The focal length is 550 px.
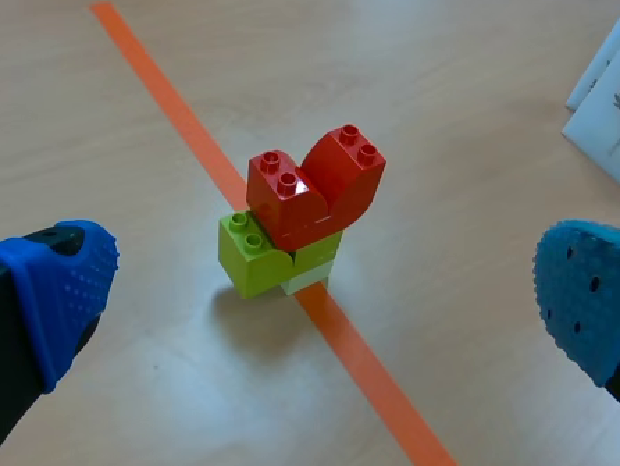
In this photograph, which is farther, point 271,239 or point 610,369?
point 271,239

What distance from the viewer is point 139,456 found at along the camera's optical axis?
0.27 meters

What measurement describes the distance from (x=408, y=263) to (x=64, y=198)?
0.23m

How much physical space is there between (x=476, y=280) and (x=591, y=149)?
0.610 feet

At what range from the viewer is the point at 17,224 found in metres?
0.34

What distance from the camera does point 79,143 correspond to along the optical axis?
1.267ft

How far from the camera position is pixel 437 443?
29.4 centimetres

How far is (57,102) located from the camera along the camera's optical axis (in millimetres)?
409

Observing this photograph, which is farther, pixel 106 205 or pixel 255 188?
pixel 106 205

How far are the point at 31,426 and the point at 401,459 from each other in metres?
0.19

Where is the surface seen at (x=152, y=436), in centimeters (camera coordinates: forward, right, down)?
(27.3, -8.0, 10.3)

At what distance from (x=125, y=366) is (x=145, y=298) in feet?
0.14

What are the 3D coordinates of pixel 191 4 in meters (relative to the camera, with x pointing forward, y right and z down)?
(0.518, -0.115, -0.221)

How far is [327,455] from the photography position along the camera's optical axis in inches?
11.07

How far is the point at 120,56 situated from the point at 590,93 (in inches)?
15.32

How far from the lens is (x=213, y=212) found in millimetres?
366

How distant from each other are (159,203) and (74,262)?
277 mm

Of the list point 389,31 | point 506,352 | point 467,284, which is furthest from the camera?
point 389,31

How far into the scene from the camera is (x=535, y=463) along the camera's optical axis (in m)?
0.30

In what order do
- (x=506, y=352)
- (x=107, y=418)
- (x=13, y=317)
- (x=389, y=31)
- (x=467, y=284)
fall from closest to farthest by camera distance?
1. (x=13, y=317)
2. (x=107, y=418)
3. (x=506, y=352)
4. (x=467, y=284)
5. (x=389, y=31)

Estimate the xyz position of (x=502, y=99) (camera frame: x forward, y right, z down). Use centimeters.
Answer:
(49.7, 17.3, -12.0)

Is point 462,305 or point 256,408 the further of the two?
point 462,305

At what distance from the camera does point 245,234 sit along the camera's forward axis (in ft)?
0.94
